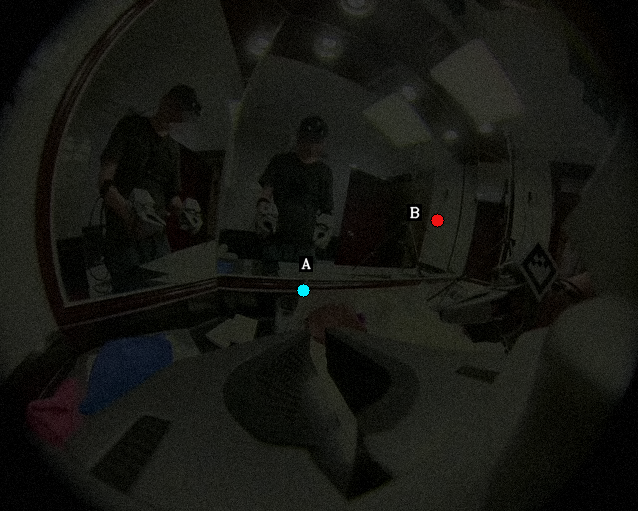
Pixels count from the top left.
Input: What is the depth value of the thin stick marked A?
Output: roughly 40.4 cm
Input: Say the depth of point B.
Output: roughly 131.1 cm
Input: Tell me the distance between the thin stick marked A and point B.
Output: roughly 165.7 cm
